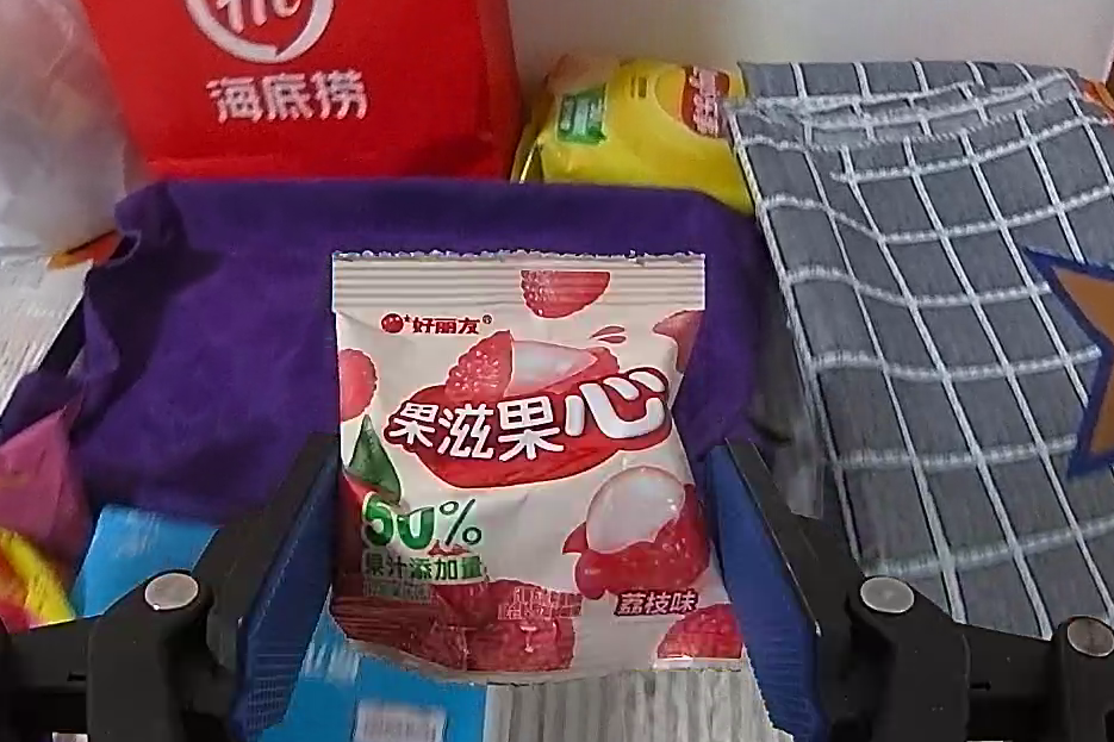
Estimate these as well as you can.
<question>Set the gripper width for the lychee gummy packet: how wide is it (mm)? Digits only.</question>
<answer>52</answer>
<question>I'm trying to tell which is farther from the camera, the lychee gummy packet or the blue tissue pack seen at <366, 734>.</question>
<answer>blue tissue pack</answer>
